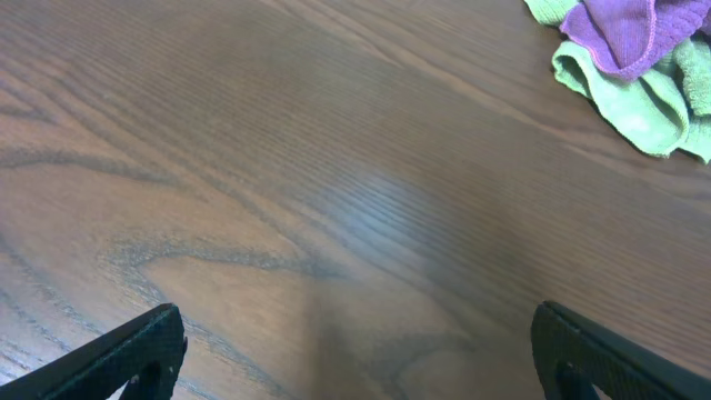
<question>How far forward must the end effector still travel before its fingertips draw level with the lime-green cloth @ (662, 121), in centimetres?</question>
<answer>23.5cm.</answer>
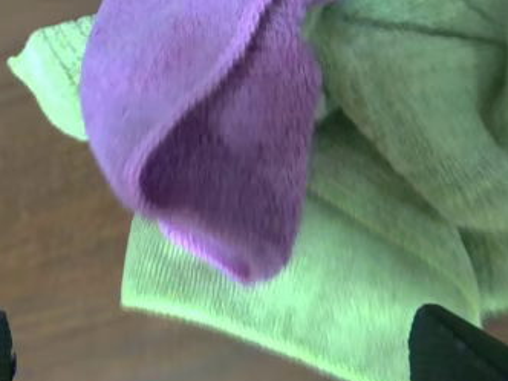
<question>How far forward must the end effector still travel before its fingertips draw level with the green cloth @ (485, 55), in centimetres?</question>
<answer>9.4cm.</answer>
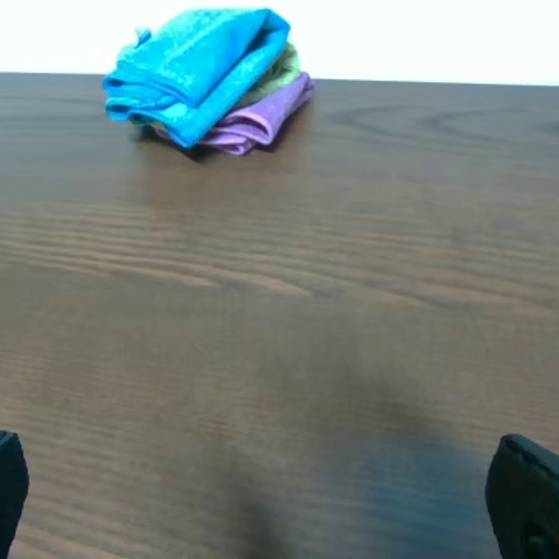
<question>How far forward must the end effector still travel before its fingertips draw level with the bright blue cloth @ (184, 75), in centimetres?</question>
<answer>35.5cm.</answer>
